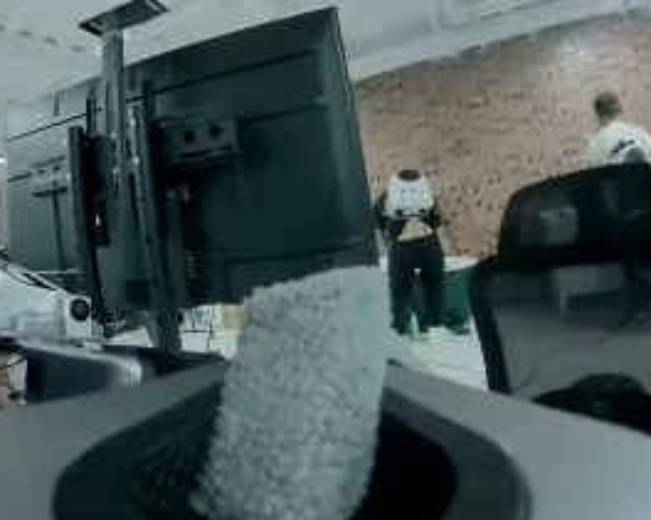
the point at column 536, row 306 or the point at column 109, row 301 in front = the point at column 536, row 306
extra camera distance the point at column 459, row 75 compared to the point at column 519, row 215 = 253.5cm
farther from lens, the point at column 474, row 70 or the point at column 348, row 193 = the point at column 474, row 70
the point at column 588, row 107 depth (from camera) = 284.6cm
